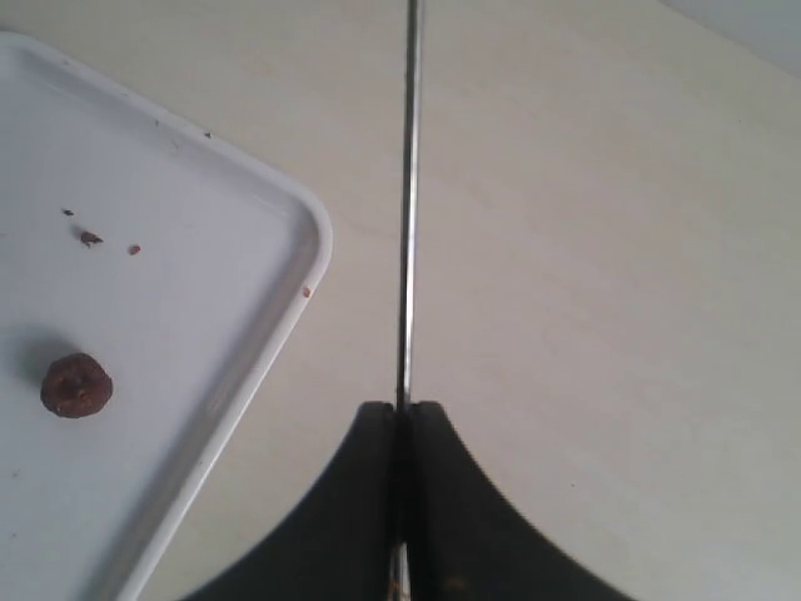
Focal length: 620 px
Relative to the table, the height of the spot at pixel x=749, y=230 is 0.0 inches.
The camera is 10.6 inches above the table.
